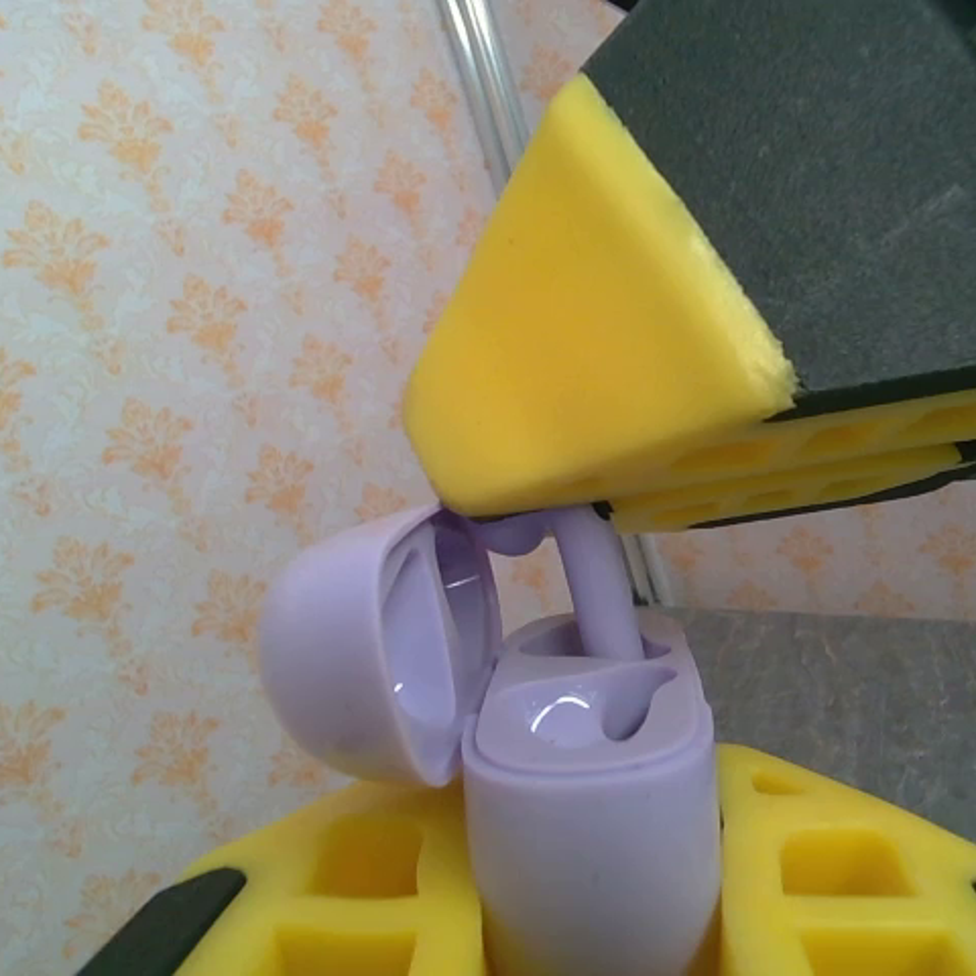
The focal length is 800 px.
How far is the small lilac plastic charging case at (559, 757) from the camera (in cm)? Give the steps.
Real span ≈ 4.2 cm
Edges: (358, 526), (709, 929)
Span in pixels = √((709 - 358)² + (929 - 526)²) = 534 px
Depth = focal length × real span / span in pixels = 800 × 4.2 / 534 = 6.3 cm
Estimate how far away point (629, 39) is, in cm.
6.6
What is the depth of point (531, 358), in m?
0.073
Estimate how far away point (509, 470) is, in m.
0.076
